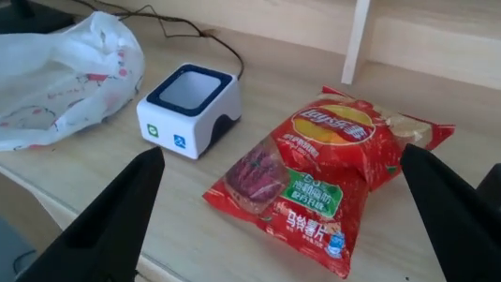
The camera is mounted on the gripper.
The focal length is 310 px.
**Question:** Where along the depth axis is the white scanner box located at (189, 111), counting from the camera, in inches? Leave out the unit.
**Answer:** 14.3

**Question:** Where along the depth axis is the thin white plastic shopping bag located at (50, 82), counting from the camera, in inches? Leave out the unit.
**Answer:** 19.8

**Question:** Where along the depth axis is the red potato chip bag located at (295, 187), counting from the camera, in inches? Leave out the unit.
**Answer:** 10.9

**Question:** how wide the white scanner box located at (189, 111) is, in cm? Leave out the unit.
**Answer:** 13.4

